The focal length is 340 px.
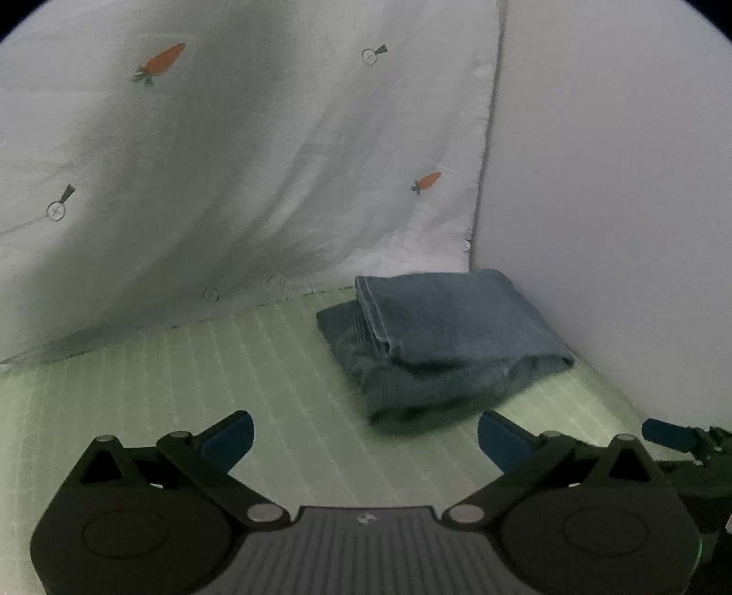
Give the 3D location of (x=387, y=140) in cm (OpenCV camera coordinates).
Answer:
(4.2, -31.2, 52.8)

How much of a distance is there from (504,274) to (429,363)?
0.37m

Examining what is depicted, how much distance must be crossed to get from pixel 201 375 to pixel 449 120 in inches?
23.47

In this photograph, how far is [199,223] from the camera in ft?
1.54

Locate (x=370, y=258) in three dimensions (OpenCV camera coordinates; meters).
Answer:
(0.014, -0.118, 0.655)

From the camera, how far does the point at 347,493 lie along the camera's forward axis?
301 mm

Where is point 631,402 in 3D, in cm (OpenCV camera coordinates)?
(46.2, 14.5, 43.0)

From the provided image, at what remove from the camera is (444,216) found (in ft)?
2.17

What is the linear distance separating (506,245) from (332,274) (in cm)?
35.8

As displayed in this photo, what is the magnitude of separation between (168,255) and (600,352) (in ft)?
2.48

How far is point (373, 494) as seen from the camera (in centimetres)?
30.2

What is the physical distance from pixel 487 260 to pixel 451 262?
81 mm

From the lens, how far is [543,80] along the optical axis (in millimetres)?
418

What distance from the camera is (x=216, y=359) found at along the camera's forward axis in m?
0.44

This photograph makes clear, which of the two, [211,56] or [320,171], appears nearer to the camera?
[211,56]

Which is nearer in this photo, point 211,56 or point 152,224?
point 211,56

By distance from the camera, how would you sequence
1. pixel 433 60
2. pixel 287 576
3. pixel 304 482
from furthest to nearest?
1. pixel 433 60
2. pixel 304 482
3. pixel 287 576

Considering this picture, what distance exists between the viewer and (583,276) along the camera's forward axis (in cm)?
49.7

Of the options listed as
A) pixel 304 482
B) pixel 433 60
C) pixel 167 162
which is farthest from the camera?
pixel 433 60

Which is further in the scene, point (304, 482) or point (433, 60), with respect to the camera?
point (433, 60)

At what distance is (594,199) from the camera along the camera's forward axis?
435 mm

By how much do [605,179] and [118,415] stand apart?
0.78 m

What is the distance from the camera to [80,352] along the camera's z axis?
0.39m
